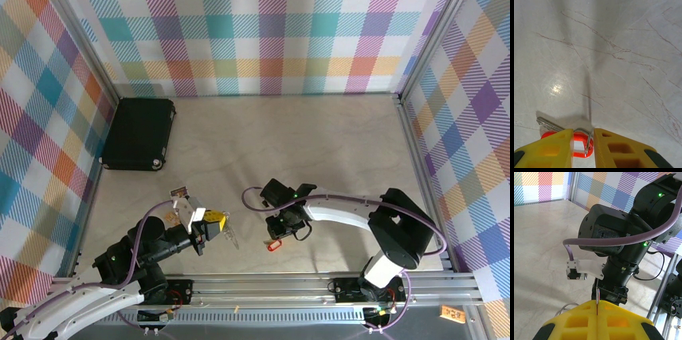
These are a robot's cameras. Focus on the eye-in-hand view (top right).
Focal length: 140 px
what's the in-plane offset to the key located at [581, 147] from the tool tip's line
A rough figure will do.
About 1 mm left and 29 mm down.
